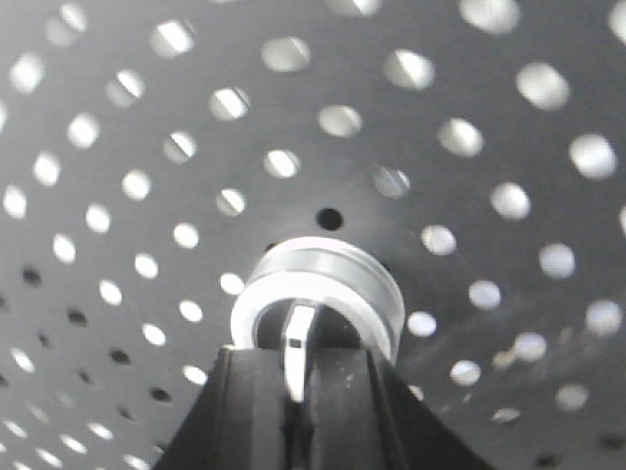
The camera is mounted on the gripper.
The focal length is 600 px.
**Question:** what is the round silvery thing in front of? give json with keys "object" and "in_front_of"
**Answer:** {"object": "round silvery thing", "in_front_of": "dark panel with holes"}

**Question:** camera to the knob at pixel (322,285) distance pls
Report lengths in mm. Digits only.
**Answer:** 115

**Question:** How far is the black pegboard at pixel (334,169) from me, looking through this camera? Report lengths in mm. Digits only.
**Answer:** 129

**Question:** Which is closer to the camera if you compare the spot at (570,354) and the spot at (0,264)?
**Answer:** spot at (570,354)

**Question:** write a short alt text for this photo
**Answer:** close-up of a gripper at a perforated panel

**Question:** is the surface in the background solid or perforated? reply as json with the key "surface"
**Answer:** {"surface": "perforated"}

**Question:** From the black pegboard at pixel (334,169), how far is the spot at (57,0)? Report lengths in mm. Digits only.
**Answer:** 65

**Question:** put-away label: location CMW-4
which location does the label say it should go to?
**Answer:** CMW-4

